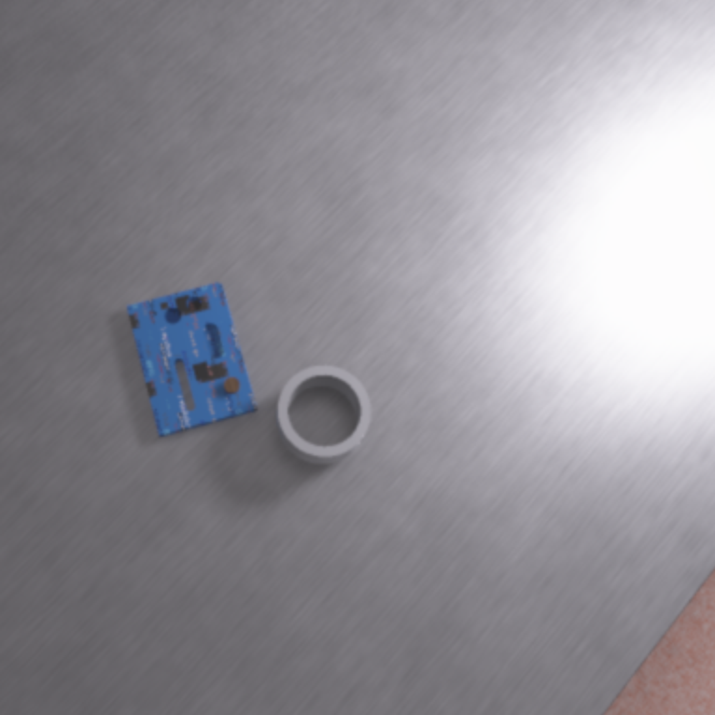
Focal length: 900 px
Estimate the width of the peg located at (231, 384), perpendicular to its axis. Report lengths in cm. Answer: 1.7 centimetres
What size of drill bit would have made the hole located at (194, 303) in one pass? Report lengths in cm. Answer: 1.7 centimetres
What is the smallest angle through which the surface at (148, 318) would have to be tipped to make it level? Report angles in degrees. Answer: 0°
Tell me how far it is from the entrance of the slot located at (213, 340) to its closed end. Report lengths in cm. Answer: 0.7 centimetres
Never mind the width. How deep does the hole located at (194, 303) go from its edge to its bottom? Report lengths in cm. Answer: 0.8 centimetres
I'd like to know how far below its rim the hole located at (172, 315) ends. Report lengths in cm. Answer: 1.1 centimetres
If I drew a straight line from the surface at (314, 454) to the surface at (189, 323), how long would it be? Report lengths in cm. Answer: 20.5 centimetres
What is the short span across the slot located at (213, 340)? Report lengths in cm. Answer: 1.6 centimetres
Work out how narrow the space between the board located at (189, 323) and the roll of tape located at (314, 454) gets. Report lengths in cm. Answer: 2.2 centimetres
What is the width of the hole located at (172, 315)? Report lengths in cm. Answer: 1.9 centimetres
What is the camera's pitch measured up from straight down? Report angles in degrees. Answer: 17°
